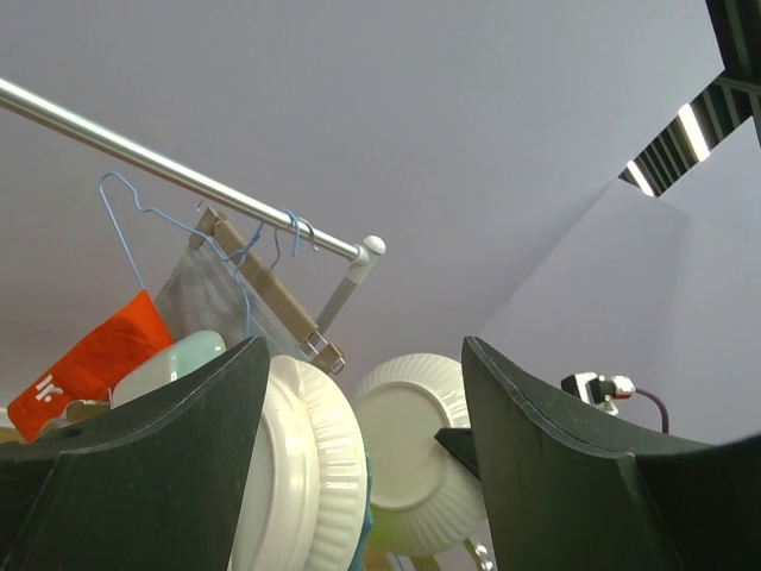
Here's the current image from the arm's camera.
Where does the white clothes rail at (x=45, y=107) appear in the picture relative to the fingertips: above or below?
Above
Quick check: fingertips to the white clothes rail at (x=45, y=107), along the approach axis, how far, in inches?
Around 9 inches
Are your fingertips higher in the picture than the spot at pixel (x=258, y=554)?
Yes
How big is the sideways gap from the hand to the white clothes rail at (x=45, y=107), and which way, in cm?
Left by 24 centimeters
